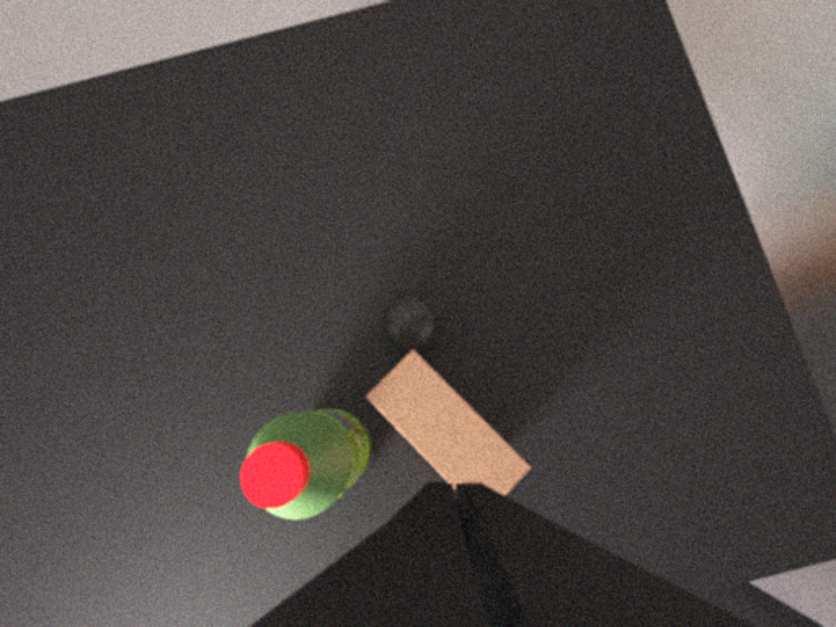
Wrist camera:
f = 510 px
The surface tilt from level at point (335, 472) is 60°.
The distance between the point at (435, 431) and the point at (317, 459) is 63 mm.
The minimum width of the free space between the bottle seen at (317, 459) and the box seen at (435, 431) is 26 mm.
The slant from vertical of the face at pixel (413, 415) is 90°.
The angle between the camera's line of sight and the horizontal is 80°.
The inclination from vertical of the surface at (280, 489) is 90°.
